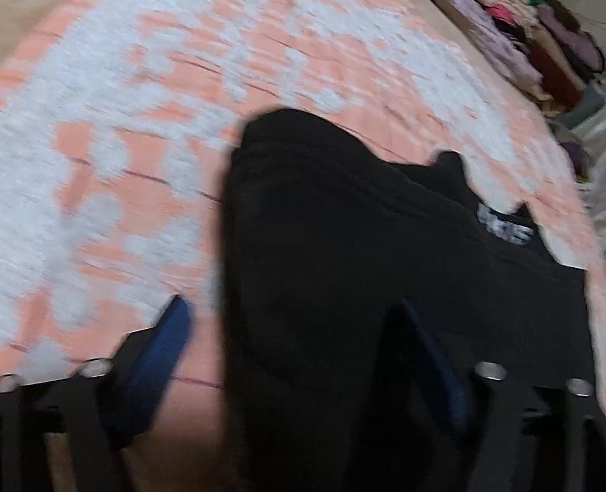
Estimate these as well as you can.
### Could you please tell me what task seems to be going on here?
A gripper seems to be handling or arranging a dark piece of clothing laid on a patterned cover.

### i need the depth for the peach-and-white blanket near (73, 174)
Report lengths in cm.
approx. 10.8 centimeters

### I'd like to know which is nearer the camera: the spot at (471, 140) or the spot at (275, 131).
the spot at (275, 131)

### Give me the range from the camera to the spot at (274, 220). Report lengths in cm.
approx. 12.0 centimeters

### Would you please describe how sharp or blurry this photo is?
The photo is rather blurry, with soft edges throughout.

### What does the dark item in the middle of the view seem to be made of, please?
Soft black fabric

